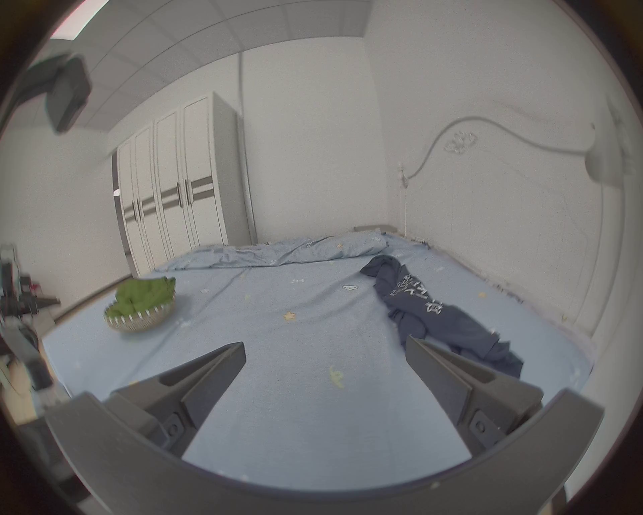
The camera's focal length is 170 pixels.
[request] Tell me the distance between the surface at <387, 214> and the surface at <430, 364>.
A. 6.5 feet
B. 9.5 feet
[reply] A.
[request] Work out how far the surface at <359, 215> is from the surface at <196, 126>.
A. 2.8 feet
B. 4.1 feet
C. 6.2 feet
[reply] C.
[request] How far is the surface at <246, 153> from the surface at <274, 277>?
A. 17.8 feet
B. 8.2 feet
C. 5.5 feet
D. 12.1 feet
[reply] C.
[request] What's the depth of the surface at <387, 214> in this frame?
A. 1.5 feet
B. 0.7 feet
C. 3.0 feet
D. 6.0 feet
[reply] D.
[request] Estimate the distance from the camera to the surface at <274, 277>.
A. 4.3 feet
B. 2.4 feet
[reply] B.
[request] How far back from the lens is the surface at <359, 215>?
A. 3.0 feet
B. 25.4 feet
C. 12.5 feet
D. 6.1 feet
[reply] D.
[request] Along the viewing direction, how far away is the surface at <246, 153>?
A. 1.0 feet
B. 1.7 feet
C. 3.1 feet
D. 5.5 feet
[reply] D.
